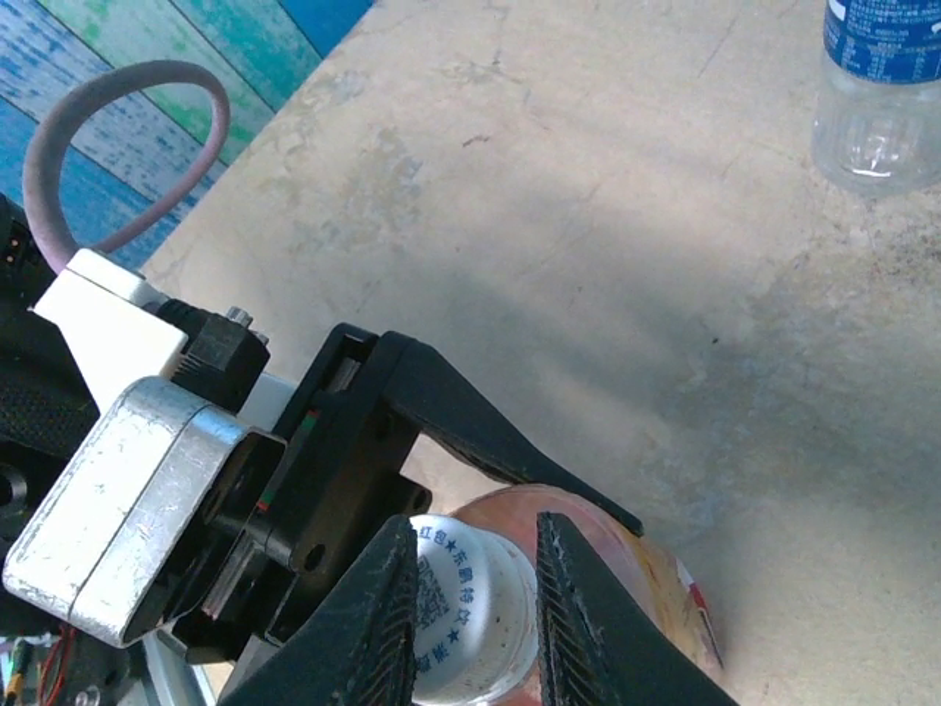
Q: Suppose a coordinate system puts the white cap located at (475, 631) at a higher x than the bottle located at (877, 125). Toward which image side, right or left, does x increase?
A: left
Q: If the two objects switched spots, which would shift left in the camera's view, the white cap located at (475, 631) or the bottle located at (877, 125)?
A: the bottle
